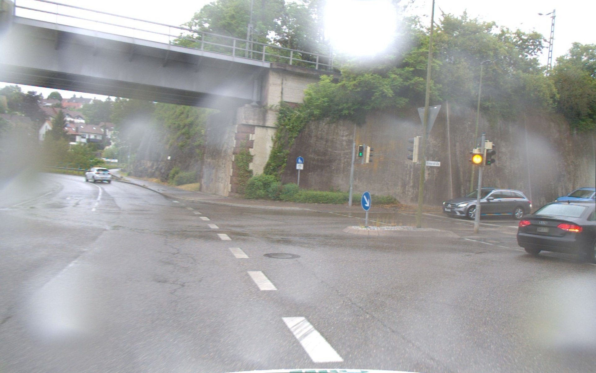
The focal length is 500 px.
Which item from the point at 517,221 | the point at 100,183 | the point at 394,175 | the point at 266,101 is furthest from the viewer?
the point at 100,183

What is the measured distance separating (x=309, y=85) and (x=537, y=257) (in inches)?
889

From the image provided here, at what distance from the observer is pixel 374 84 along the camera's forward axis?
1133 inches

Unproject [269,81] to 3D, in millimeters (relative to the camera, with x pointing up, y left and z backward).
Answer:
(6130, 2095, -31552)

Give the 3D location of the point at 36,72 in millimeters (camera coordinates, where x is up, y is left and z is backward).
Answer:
(5695, 14339, -26996)

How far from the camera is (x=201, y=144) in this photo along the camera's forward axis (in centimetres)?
4650

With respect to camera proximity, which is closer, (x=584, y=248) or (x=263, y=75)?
(x=584, y=248)

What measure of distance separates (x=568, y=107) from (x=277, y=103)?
61.2 ft

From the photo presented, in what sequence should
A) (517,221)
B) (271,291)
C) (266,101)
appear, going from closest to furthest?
(271,291) → (517,221) → (266,101)

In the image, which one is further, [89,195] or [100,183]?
[100,183]

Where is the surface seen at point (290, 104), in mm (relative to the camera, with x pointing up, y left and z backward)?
(4813, 807, -32306)

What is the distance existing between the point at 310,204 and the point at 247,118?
7.16 meters

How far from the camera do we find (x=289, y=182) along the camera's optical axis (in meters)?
30.8

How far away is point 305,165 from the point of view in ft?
100

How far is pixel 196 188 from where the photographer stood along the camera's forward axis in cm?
4115

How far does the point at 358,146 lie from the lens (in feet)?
97.3

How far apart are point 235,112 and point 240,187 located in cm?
493

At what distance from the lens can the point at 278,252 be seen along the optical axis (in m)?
11.1

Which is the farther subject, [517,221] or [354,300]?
[517,221]

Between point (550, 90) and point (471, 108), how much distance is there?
16.7 feet

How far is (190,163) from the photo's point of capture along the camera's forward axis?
155ft

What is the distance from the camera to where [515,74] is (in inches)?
1205

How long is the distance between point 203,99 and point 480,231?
855 inches
